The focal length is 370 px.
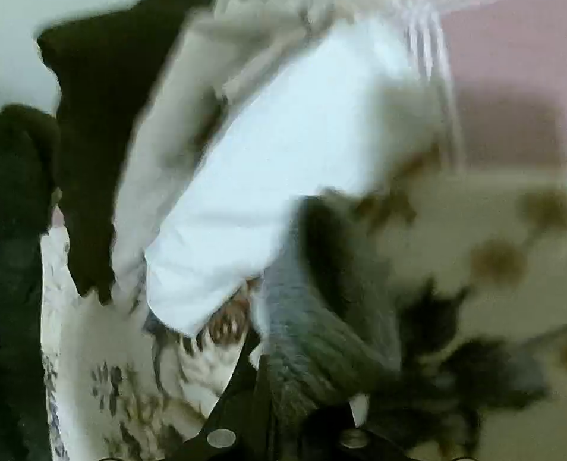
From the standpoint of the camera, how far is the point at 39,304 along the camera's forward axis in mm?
358

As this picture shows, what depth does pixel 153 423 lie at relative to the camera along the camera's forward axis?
18.7 centimetres

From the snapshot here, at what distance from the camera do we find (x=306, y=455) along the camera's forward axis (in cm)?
6.9

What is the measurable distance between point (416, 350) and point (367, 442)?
4.7 cm

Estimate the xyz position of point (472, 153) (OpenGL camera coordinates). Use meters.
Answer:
(0.063, 0.027, -0.110)

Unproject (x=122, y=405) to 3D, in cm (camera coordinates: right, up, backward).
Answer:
(-11.2, -11.7, -21.2)

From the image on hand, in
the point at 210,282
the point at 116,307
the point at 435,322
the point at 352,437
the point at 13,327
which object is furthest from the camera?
the point at 13,327

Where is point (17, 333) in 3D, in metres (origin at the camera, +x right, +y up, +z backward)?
(-0.314, -0.111, -0.332)

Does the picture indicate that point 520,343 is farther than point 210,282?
No

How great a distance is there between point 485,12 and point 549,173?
79mm

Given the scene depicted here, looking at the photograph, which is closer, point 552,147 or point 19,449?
point 552,147

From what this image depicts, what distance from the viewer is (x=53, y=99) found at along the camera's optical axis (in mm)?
362

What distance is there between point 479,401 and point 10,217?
0.453 meters

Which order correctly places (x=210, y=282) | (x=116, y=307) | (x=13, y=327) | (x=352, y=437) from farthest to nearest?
(x=13, y=327)
(x=116, y=307)
(x=210, y=282)
(x=352, y=437)

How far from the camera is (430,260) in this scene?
0.372ft

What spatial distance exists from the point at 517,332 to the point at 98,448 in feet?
0.977

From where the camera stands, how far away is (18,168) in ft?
1.106

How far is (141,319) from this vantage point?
0.214 m

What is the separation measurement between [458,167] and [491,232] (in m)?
0.026

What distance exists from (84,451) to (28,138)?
344mm

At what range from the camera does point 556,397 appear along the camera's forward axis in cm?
7.5

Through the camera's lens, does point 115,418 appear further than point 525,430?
Yes

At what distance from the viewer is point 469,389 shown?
94 mm
